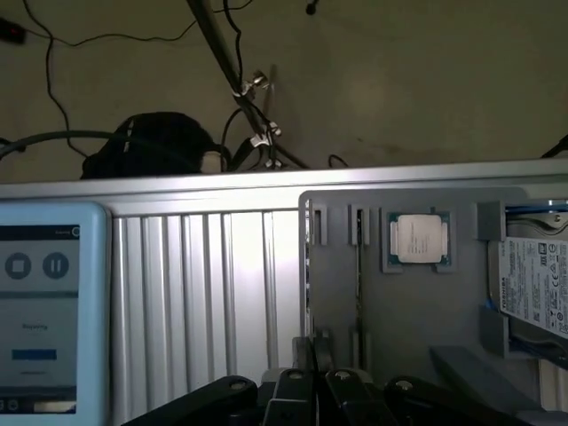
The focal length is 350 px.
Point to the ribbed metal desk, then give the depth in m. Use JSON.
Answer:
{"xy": [204, 293], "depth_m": 0.332}

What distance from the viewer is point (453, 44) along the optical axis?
1.179 meters

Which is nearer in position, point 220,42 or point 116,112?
point 220,42

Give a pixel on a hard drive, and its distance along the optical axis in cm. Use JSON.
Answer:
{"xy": [536, 283], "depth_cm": 24.4}

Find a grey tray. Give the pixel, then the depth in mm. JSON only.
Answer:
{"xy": [425, 328], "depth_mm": 314}

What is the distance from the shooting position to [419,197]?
316 millimetres

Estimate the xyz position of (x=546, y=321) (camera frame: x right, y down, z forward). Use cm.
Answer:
(17.9, 7.1, 23.5)

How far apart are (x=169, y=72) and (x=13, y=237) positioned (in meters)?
1.050

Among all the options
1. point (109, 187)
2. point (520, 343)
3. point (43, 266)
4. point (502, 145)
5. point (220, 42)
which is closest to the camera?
point (520, 343)

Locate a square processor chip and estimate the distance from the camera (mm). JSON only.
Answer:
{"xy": [417, 240], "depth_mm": 303}

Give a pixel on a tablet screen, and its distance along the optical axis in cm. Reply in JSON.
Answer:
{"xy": [43, 311], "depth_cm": 30.7}

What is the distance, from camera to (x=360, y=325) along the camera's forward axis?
1.029 feet

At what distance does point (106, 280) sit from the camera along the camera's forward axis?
31.2 cm

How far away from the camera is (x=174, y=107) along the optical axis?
3.932 feet

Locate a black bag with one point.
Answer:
(155, 145)

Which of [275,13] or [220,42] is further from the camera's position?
[275,13]

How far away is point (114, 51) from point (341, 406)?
1.438m

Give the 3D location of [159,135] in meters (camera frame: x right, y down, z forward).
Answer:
(-0.376, -0.248, 1.055)

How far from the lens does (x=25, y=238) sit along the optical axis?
1.014ft

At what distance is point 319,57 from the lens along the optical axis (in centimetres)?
119.3

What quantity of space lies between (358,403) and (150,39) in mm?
1403

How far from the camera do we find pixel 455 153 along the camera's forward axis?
1159 millimetres

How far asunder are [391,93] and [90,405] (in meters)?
1.182
